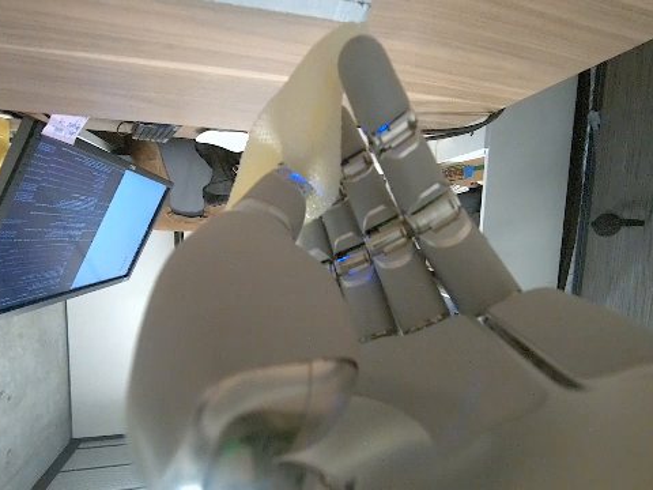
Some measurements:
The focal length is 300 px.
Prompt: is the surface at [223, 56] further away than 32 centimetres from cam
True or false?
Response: False

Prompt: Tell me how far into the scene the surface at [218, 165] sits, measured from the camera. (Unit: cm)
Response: 133.0 centimetres

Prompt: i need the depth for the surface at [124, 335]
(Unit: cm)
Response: 199.3 centimetres

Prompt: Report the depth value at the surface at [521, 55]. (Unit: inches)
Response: 10.0 inches

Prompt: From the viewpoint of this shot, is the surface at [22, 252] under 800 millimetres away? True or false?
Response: True

